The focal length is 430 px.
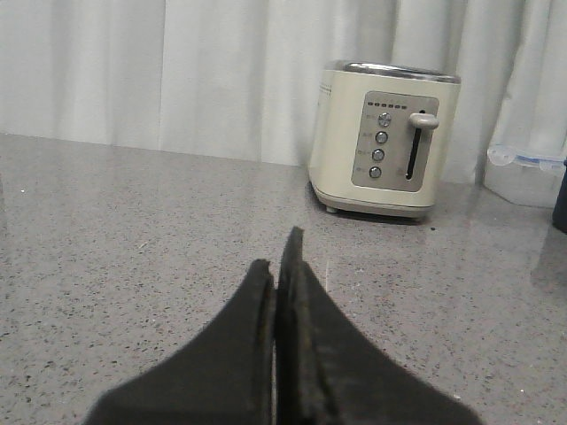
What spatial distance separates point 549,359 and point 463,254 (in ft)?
0.552

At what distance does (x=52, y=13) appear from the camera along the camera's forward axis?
2.317 ft

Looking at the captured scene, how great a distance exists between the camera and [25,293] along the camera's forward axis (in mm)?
303

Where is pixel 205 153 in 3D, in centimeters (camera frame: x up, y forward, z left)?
(7.0, 77.7, 14.0)

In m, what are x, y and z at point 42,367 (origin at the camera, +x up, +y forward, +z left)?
(-0.095, 0.237, 0.131)

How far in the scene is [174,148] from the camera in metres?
0.774

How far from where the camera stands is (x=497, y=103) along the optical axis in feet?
2.468

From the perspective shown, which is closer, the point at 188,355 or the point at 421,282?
the point at 188,355

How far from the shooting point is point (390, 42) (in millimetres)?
726

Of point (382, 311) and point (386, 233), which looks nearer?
point (382, 311)

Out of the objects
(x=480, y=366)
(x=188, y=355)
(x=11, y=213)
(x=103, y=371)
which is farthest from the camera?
(x=11, y=213)

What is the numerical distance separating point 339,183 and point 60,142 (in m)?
0.526

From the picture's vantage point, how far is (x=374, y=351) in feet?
0.254

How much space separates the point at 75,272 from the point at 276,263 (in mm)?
163

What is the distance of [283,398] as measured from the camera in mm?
87

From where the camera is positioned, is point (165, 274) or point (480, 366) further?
point (165, 274)

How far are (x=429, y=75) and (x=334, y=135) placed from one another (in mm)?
120

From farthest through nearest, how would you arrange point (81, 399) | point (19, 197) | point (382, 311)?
1. point (19, 197)
2. point (382, 311)
3. point (81, 399)

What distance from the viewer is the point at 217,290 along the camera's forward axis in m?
0.334

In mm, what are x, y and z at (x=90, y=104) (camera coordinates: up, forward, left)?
(151, 752, 332)

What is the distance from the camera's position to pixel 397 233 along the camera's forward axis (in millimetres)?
497

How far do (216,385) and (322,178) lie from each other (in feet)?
1.559

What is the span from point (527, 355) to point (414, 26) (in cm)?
56.4
